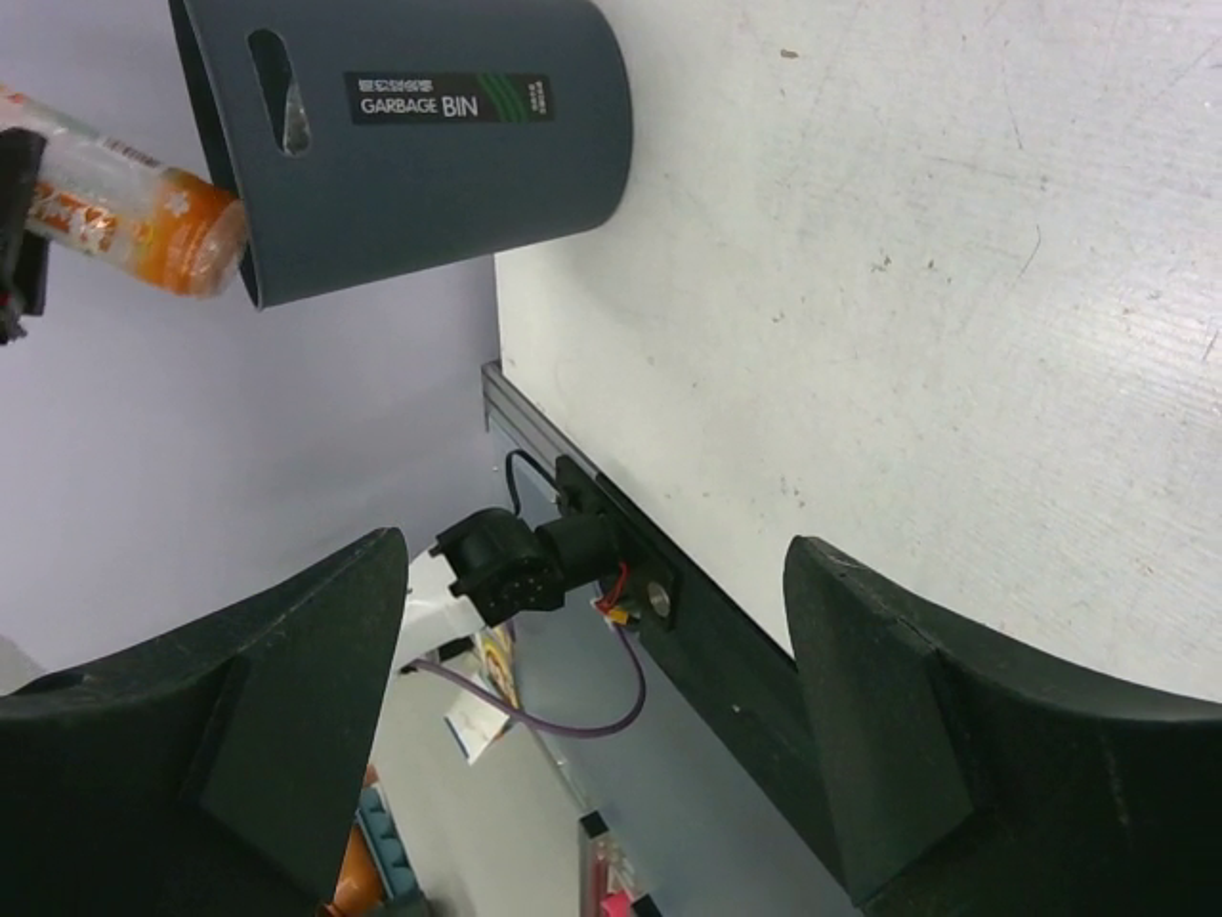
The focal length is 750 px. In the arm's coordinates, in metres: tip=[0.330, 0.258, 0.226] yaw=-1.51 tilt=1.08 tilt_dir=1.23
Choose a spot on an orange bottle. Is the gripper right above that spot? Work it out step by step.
Orange bottle: at (134, 213)
Going straight down, the gripper lands at: (1179, 350)
Error right in the image: about -0.366 m
Error up in the image: about 0.008 m
Image right, in the arm's axes = (cos(yaw), sin(yaw)) = (cos(-1.51), sin(-1.51)) = (0.061, -0.998)
Image up, in the arm's axes = (-sin(yaw), cos(yaw)) = (0.998, 0.061)
Move = error right * image right + error up * image up = -0.366 * (0.061, -0.998) + 0.008 * (0.998, 0.061) = (-0.014, 0.366) m
Goal = tip + move = (0.330, 0.258) + (-0.014, 0.366) = (0.316, 0.624) m
Distance to move = sqrt((-0.014)^2 + 0.366^2) = 0.366 m
Lined up (within 0.02 m)? 0.366 >= 0.02, so no
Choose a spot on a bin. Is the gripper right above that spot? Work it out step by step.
Bin: at (422, 134)
Going straight down, the gripper lands at: (1179, 350)
Error right in the image: about -0.334 m
Error up in the image: about 0.041 m
Image right, in the arm's axes = (cos(yaw), sin(yaw)) = (cos(-1.51), sin(-1.51)) = (0.061, -0.998)
Image up, in the arm's axes = (-sin(yaw), cos(yaw)) = (0.998, 0.061)
Move = error right * image right + error up * image up = -0.334 * (0.061, -0.998) + 0.041 * (0.998, 0.061) = (0.021, 0.336) m
Goal = tip + move = (0.330, 0.258) + (0.021, 0.336) = (0.351, 0.594) m
Distance to move = sqrt(0.021^2 + 0.336^2) = 0.337 m
Lined up (within 0.02 m)? 0.337 >= 0.02, so no
